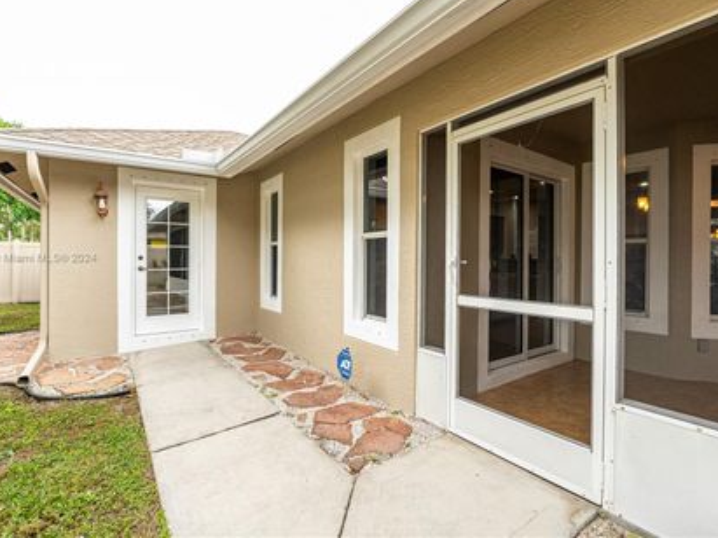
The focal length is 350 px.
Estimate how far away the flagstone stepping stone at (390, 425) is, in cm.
266.0
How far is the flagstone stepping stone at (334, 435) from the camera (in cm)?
255.1
